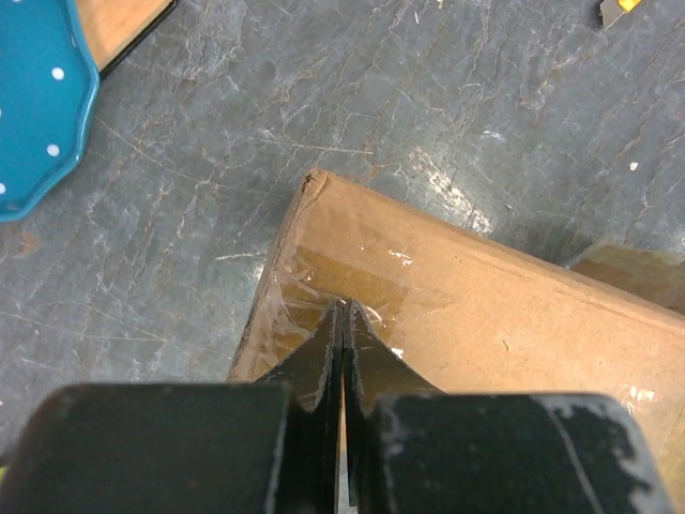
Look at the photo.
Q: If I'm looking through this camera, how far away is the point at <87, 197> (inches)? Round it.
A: It's about 12 in away.
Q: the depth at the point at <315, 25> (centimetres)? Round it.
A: Approximately 30 cm.
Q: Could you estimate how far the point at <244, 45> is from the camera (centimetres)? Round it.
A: It's 30 cm away.
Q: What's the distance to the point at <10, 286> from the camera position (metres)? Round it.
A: Depth: 0.31 m.
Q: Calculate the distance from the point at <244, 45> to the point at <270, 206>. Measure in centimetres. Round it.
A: Estimated: 12 cm.
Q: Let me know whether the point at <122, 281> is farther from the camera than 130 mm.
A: yes
